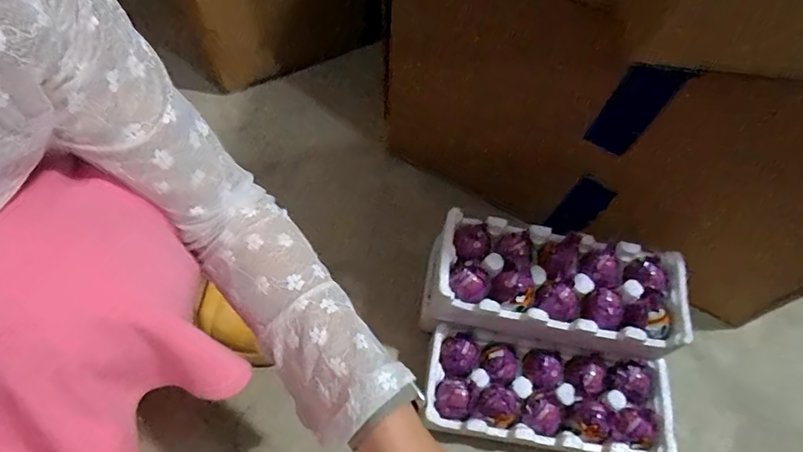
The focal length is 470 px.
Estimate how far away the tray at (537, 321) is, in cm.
59.1
